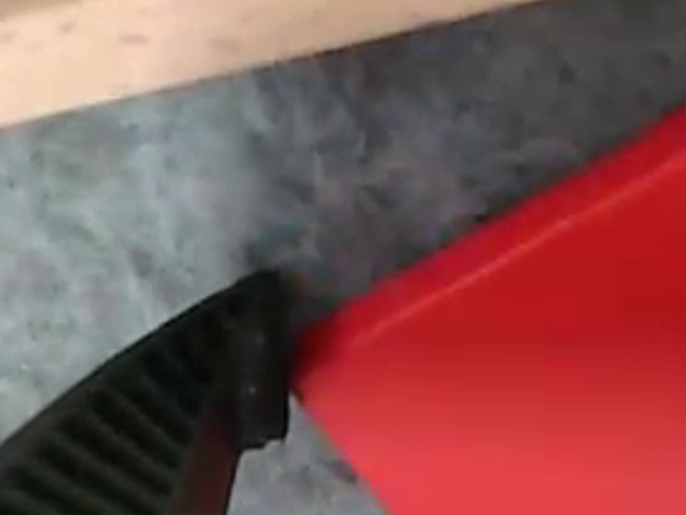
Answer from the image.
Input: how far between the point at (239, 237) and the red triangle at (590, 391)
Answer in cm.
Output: 4.0 centimetres
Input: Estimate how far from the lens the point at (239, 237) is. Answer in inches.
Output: 4.6 inches
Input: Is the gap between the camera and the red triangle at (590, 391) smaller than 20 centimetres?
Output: yes
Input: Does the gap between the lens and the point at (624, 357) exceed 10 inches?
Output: no
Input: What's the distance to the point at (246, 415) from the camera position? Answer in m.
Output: 0.113 metres
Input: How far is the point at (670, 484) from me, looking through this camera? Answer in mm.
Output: 121 millimetres
